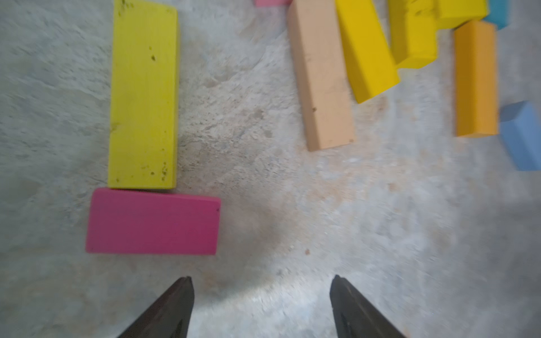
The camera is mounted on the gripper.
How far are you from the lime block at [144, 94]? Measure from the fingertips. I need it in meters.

Approximately 0.105 m.

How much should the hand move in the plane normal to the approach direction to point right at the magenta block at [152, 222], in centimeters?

To line the gripper up with the magenta block at [152, 222] in its own frame, it should move 5.3 cm to the left and 2.9 cm up.

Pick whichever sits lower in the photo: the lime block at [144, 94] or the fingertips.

The fingertips are lower in the photo.

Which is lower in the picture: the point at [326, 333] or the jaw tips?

In the picture, the point at [326, 333] appears lower than the jaw tips.

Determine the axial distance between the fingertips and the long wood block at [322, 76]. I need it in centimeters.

I'd say 6.8 cm.

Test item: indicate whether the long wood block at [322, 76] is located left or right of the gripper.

It's right for the long wood block at [322, 76].

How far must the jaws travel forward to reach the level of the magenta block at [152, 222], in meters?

That'd be 0.009 m.

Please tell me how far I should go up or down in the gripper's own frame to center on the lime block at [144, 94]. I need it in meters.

The up/down offset of the lime block at [144, 94] from the tool axis, in the tool frame, is 0.080 m up.

